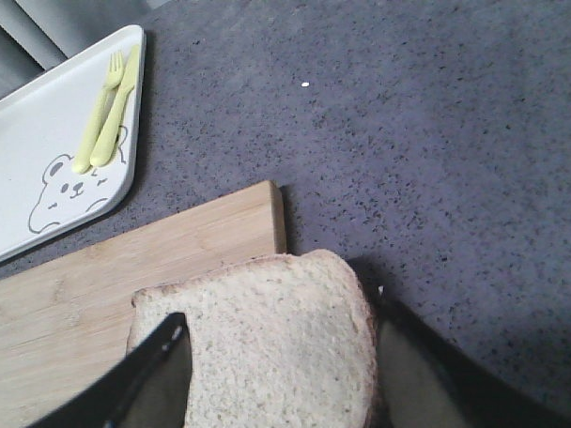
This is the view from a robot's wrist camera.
> Before grasping the wooden board at <57, 319>, does the gripper need to go left? (yes/no)
yes
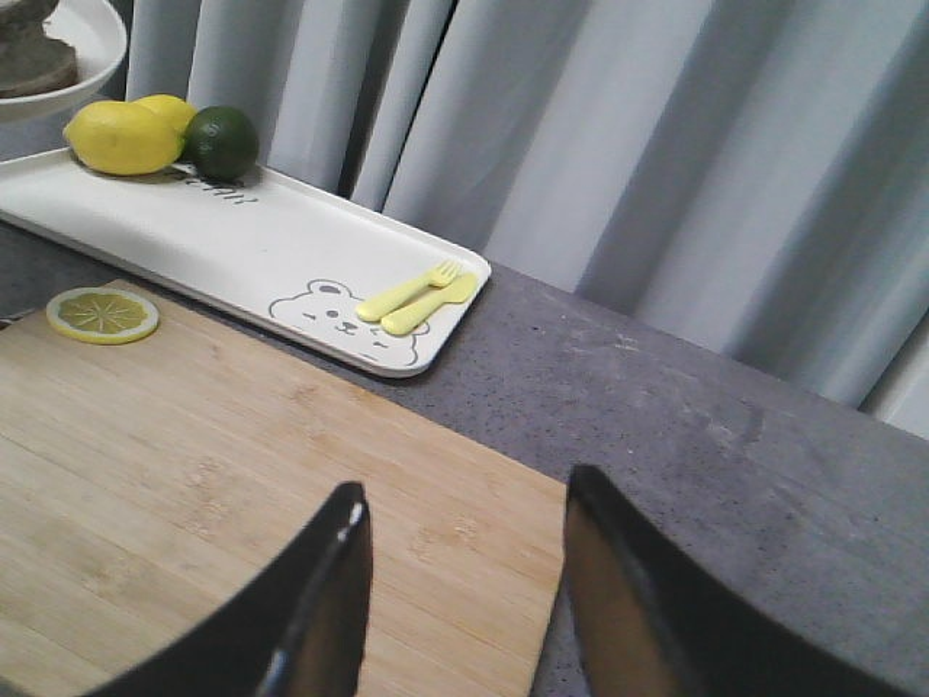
> Before grasping the plate at <89, 25>, does the gripper need to go left? (yes/no)
yes
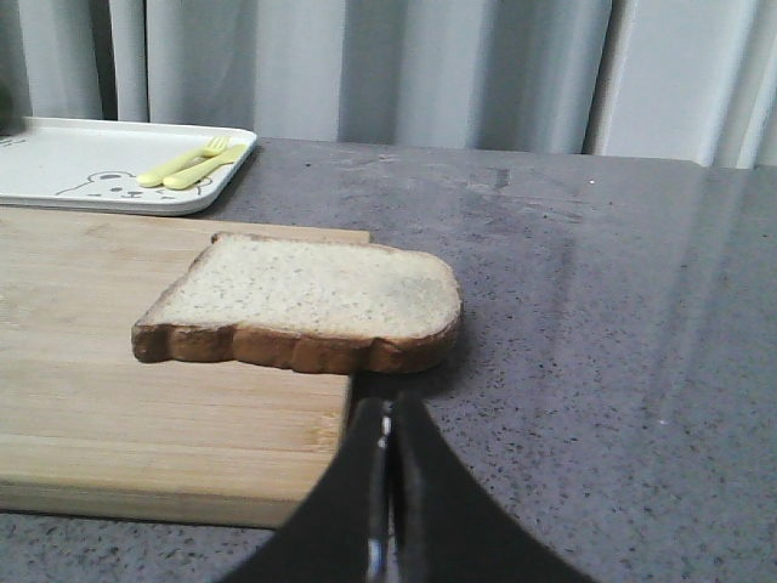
> Before grasping the wooden board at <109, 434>, does the gripper need to go left? (yes/no)
yes
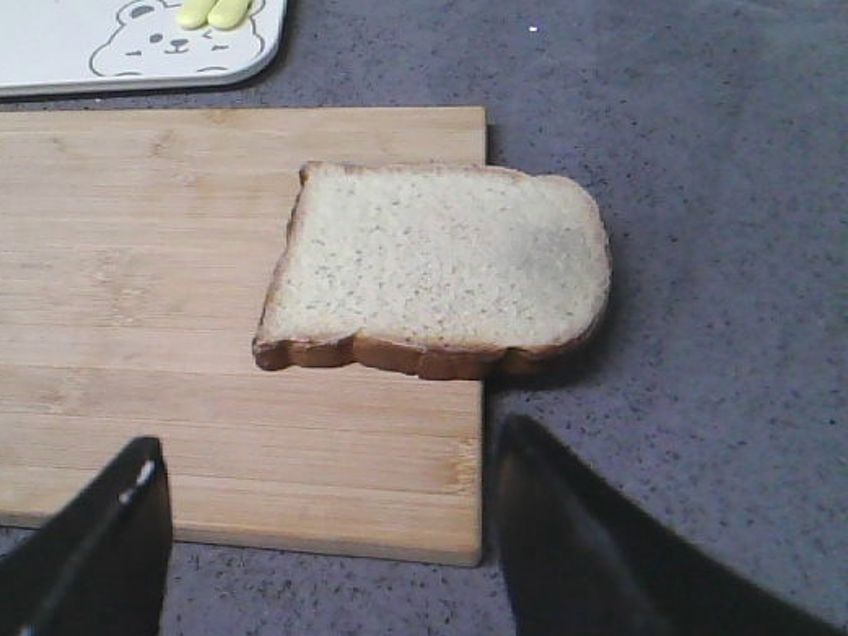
> Before grasping the wooden board at <18, 322>, does the gripper need to go left? (yes/no)
yes
